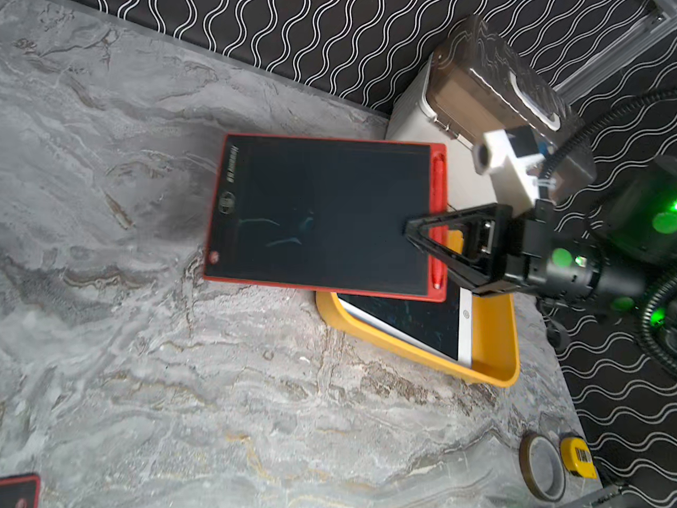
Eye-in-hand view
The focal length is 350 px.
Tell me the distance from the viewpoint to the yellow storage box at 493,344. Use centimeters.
61.3
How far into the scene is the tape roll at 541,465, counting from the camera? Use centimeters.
61.8
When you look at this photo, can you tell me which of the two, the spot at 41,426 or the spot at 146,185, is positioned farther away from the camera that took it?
spot at 146,185
